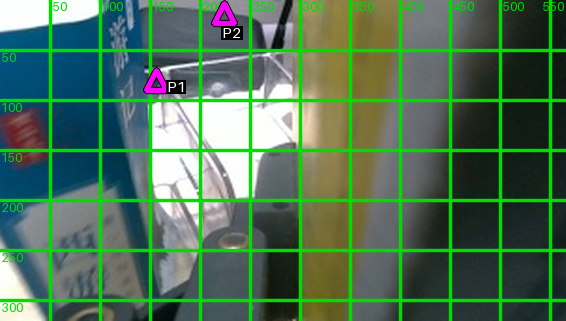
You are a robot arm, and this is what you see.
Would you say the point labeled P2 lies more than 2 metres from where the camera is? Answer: nope
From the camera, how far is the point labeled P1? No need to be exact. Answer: 0.27 metres
